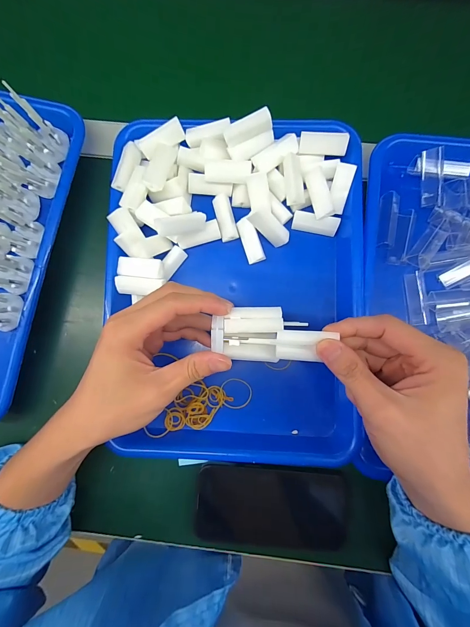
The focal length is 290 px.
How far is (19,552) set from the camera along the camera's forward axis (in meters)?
0.235

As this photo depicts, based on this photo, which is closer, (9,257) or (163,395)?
(163,395)

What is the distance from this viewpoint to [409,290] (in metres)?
0.297

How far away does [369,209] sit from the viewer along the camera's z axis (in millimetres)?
284

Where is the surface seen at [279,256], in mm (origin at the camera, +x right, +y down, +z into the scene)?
(47, -60, 304)

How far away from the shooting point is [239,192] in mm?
299

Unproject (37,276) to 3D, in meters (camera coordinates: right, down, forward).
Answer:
(-0.195, -0.037, 0.287)

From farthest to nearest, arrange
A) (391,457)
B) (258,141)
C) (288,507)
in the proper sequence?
(288,507) → (258,141) → (391,457)

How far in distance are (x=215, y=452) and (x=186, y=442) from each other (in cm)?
3.2

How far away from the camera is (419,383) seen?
0.189 m

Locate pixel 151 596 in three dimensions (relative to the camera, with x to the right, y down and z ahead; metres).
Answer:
(-0.070, 0.239, 0.246)

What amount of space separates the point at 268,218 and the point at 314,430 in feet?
0.701

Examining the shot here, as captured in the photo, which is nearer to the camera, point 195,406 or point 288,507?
point 195,406

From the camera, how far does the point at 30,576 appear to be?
0.842ft

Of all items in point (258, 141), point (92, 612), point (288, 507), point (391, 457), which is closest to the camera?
point (391, 457)

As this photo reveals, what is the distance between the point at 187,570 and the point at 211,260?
0.993 ft

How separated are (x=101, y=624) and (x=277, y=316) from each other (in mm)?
257

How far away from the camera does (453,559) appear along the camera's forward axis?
19.8 cm

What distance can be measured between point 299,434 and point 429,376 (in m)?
0.143

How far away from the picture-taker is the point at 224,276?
306mm

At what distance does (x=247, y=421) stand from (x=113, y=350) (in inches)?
6.22

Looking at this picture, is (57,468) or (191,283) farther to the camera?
(191,283)

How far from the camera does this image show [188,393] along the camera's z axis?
296 mm
